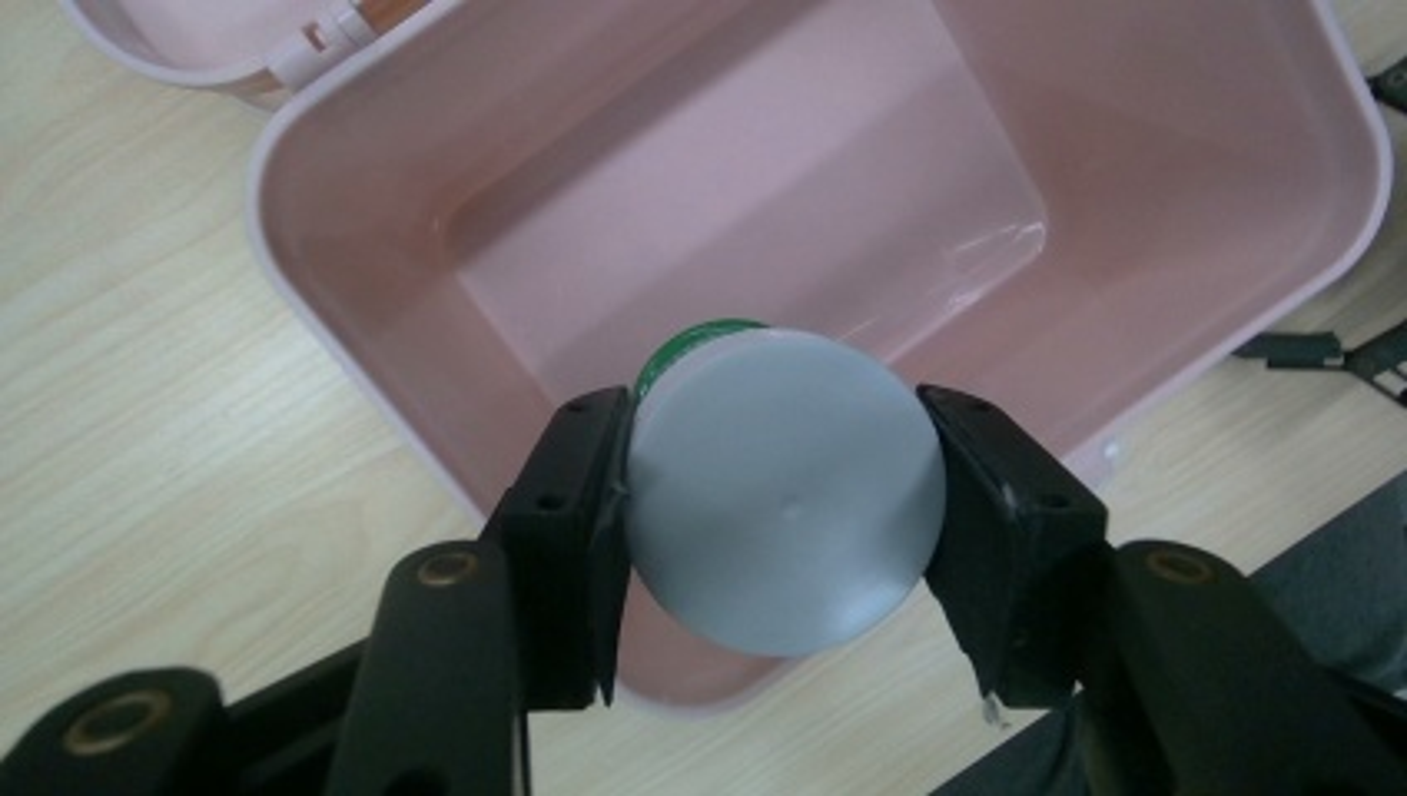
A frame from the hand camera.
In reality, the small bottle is 0.040 m wide.
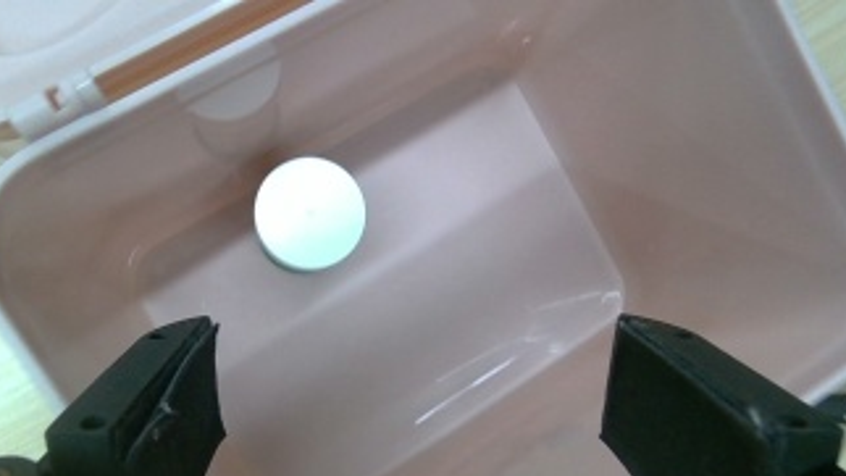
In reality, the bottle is 0.040 m wide.
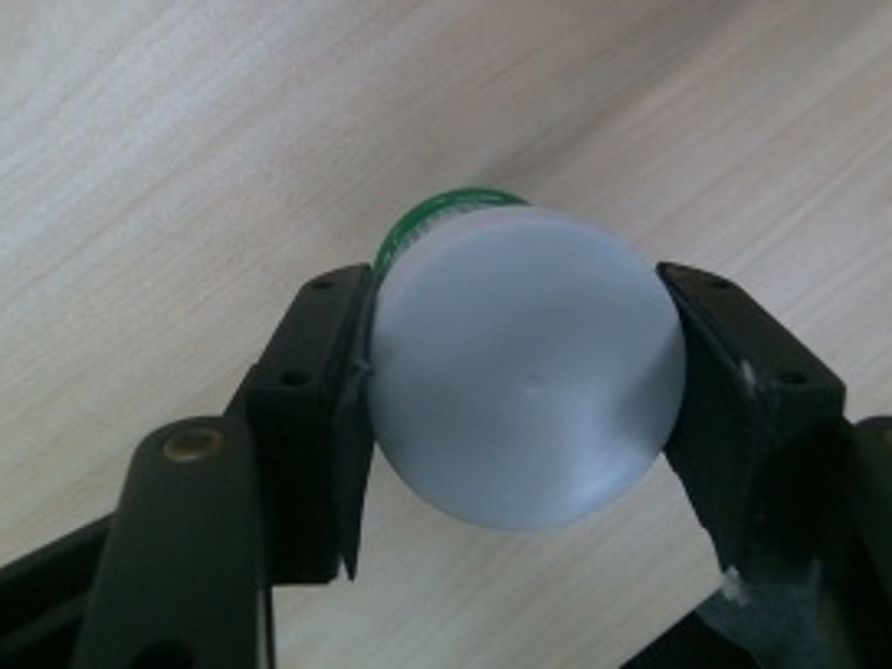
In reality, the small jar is 0.039 m wide.
